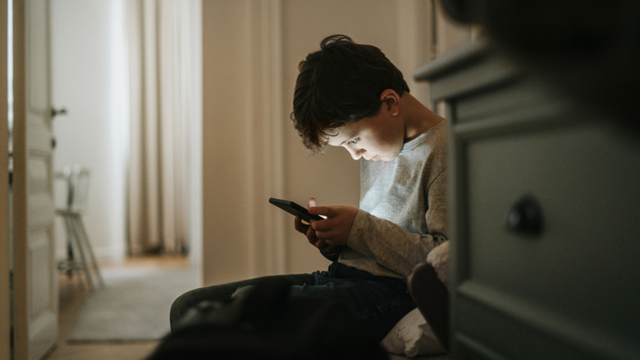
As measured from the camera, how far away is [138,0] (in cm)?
413

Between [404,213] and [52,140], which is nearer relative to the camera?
[404,213]

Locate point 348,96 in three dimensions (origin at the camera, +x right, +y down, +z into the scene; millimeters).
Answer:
(62, -183, 991)

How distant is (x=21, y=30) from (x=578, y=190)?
1.79 meters

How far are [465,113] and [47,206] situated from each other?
1.87m

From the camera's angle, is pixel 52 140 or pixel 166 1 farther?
pixel 166 1

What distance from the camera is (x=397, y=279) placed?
91 cm

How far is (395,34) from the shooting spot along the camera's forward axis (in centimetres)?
156

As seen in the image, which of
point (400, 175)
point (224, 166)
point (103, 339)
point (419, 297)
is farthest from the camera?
point (103, 339)

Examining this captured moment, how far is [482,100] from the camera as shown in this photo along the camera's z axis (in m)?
0.46

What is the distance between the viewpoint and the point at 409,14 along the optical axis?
154cm

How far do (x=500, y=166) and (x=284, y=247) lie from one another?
1.17 meters

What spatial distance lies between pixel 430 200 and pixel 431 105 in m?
0.70

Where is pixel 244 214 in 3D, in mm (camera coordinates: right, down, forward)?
(-258, 117, 1555)

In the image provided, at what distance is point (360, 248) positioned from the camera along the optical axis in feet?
2.88

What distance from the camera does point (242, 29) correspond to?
5.04 ft

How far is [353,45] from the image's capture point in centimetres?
105

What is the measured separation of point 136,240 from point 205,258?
3.00 metres

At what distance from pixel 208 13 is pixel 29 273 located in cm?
111

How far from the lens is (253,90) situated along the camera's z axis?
1.54 meters

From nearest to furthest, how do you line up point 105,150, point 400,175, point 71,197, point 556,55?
point 556,55 → point 400,175 → point 71,197 → point 105,150

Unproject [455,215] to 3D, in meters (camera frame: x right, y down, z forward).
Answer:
(0.15, 0.04, 0.51)

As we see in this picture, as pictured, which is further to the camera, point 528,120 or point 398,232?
point 398,232
